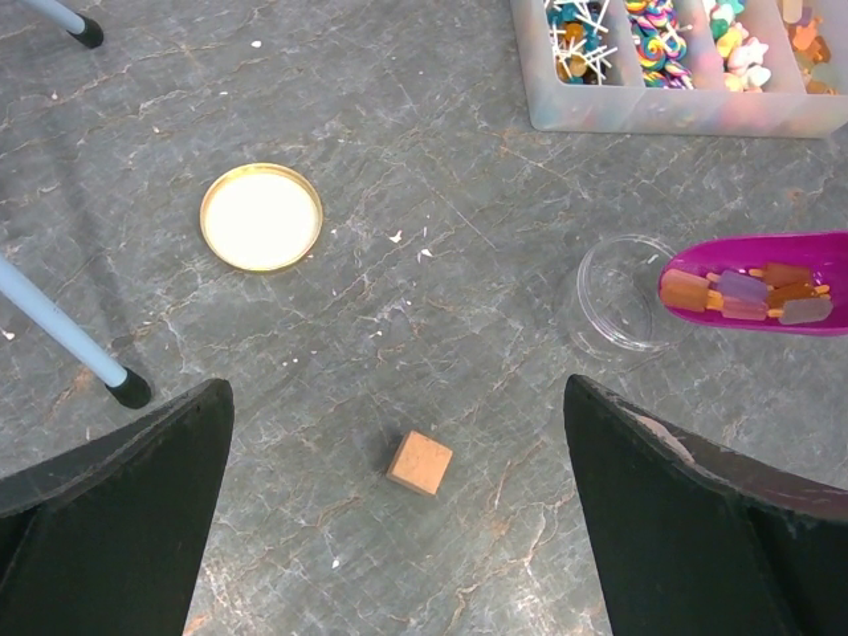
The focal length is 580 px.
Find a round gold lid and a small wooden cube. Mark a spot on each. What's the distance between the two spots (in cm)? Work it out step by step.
Round gold lid: at (260, 208), depth ≈ 41.8 cm
Small wooden cube: at (416, 471), depth ≈ 35.0 cm
Difference in the image plane ≈ 20.7 cm
Depth difference = 41.8 - 35.0 = 6.8 cm
Distance = √(difference in the image plane² + depth difference²) = √(20.7² + 6.8²) = 21.8 cm
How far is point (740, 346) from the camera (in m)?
0.440
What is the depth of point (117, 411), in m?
0.364
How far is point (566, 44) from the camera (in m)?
0.478
